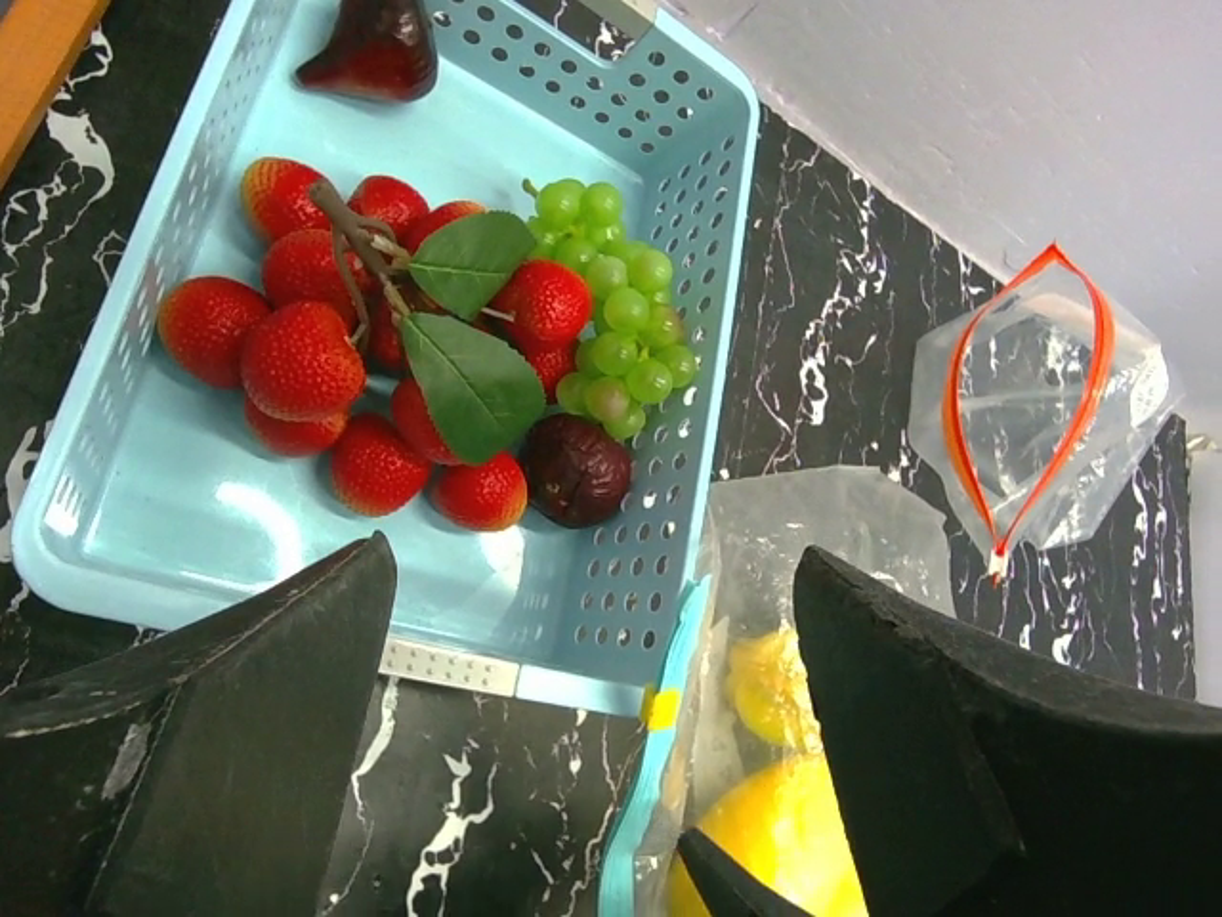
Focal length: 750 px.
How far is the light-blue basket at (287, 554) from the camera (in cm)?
26.1
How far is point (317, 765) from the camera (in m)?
0.111
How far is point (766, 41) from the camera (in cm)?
46.3
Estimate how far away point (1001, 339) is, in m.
0.469
